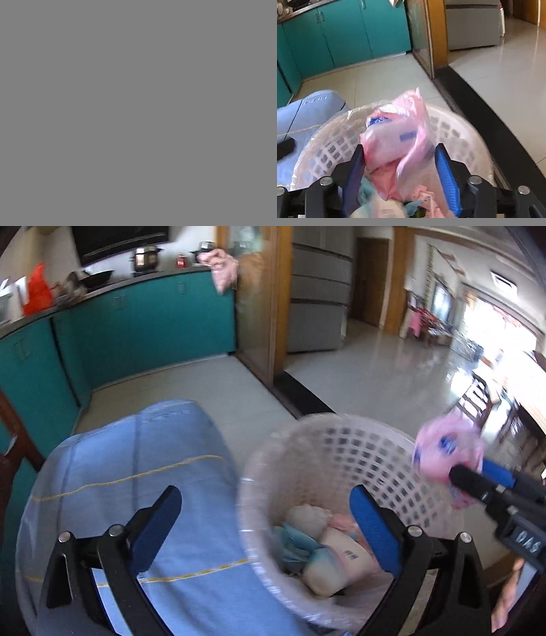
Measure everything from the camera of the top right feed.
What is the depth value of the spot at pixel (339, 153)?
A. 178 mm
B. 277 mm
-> B
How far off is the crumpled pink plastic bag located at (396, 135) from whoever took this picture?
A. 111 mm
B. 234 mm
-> A
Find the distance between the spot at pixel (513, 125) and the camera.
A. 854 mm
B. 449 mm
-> A
